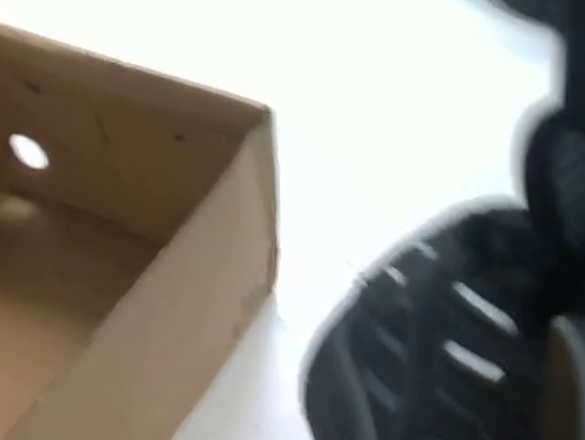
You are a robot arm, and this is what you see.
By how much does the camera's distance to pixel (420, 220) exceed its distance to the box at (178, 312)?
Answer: 14.5 centimeters
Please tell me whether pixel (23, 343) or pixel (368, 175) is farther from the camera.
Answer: pixel (368, 175)
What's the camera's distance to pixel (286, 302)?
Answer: 51.3 centimeters
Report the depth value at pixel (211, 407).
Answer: 46.7 centimeters
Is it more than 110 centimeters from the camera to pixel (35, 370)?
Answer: no
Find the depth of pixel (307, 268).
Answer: 52.9 centimeters
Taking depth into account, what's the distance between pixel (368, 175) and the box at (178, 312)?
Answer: 21.0 centimeters
